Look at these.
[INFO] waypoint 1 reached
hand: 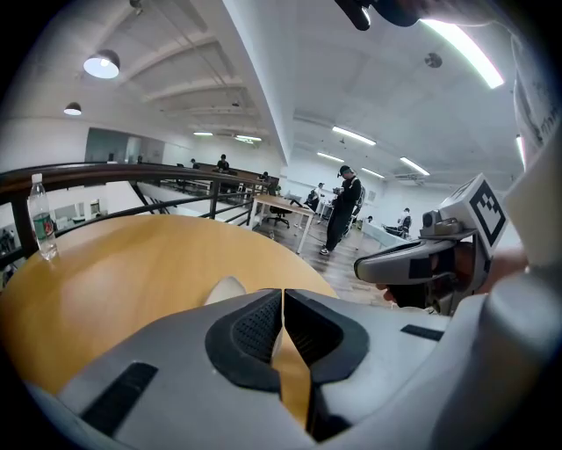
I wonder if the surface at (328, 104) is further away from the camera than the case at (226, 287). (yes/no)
yes
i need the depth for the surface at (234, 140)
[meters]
5.37 m
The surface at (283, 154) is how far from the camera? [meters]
4.18 m
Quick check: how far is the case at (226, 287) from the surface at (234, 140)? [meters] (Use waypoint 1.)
6.85 m
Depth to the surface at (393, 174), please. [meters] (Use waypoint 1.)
5.22 m
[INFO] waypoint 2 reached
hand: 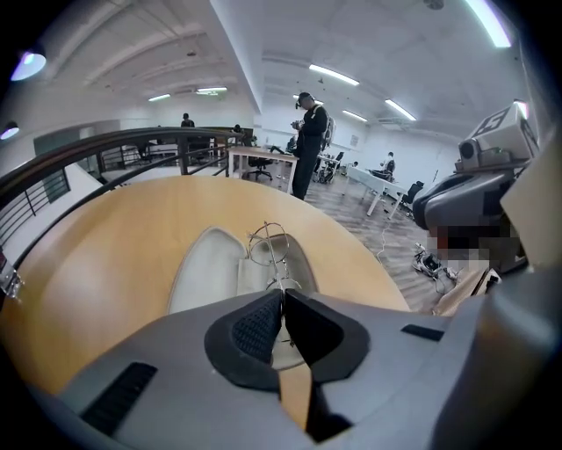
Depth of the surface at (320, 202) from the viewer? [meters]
2.64 m
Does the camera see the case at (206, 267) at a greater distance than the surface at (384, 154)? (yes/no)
no
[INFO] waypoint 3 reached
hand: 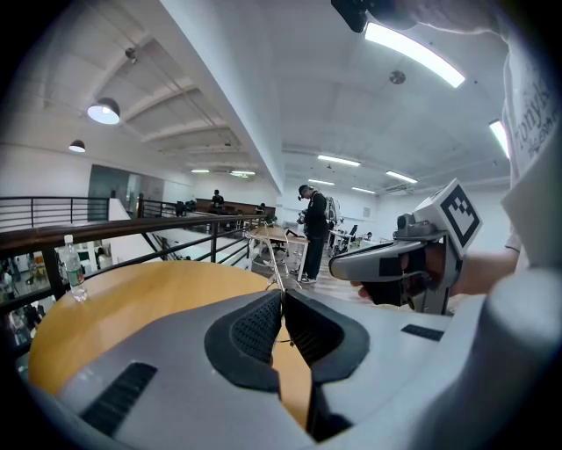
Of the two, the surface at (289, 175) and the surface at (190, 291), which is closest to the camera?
the surface at (190, 291)
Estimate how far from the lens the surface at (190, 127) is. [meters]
3.19 m
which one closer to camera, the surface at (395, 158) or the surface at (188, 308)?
the surface at (188, 308)
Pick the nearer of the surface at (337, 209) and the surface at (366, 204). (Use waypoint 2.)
the surface at (337, 209)
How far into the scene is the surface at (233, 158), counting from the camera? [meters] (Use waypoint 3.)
5.35 m
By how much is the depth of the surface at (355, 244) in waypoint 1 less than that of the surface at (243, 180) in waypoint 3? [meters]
2.30 m
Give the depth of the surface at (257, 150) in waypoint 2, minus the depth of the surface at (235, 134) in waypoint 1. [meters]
-3.35 m
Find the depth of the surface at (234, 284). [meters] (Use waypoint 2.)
0.16 m
